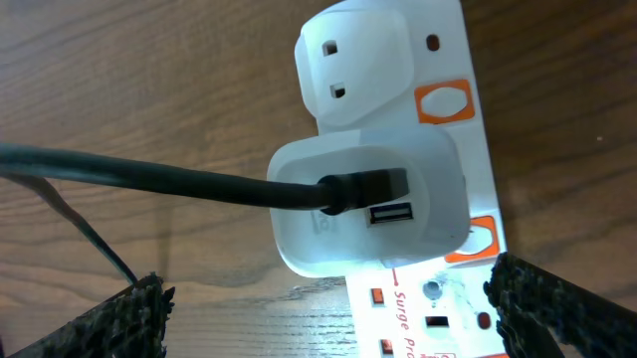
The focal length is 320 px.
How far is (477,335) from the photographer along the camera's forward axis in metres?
0.124

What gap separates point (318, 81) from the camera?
0.137 meters

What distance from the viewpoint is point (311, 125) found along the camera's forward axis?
0.556 ft

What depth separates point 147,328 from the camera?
0.085m

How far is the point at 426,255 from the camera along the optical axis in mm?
100

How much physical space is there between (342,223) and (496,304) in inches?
1.94

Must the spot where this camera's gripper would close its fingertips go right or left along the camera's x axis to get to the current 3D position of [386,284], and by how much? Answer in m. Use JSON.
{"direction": "right", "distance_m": 0.030}

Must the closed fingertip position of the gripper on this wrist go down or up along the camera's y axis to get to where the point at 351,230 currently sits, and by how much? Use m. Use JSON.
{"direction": "up", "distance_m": 0.018}

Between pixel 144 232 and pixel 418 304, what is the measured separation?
7.06 inches

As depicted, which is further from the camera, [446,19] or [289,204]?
[446,19]

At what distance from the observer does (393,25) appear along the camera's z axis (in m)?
0.125

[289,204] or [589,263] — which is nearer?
[289,204]

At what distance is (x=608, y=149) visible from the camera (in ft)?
0.415

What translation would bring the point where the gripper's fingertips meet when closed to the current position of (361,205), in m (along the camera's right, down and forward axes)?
(0.010, -0.029, -0.024)

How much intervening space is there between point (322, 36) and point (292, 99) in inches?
1.71

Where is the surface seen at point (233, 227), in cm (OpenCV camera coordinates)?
(-4.9, 2.9, 19.1)

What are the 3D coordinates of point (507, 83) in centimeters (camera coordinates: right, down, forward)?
(8.2, -4.0, 13.7)

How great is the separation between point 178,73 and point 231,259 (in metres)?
0.118

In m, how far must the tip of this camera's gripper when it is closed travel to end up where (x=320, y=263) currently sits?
0.018

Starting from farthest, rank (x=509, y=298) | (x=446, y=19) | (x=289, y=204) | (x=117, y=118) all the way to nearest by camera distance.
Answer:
(x=117, y=118) > (x=446, y=19) > (x=509, y=298) > (x=289, y=204)

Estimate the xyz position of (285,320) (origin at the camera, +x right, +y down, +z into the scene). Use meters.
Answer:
(-0.017, 0.081, 0.183)

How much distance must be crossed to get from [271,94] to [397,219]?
10.8 cm

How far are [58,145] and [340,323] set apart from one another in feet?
0.795

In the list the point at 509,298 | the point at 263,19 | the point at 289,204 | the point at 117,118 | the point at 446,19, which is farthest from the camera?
the point at 117,118

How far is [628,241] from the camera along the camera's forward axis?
0.126m

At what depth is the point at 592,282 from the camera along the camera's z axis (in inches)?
5.16

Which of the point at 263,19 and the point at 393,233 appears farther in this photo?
the point at 263,19
